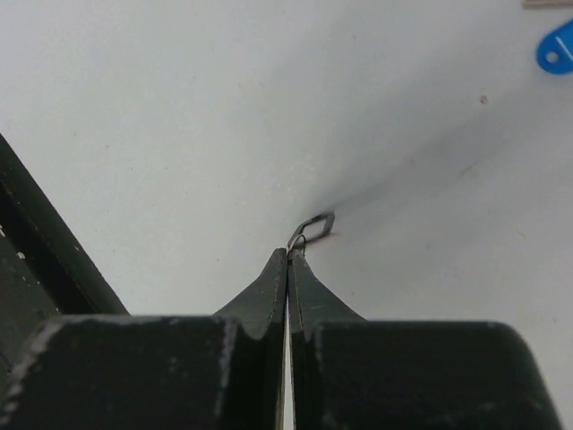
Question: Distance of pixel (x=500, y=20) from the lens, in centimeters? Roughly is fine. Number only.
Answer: 17

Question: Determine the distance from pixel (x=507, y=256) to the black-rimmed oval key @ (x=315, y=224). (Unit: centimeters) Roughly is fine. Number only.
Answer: 11

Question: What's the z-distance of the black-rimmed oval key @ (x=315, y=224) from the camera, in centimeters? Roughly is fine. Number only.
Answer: 20

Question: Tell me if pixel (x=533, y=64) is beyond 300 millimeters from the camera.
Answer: No.

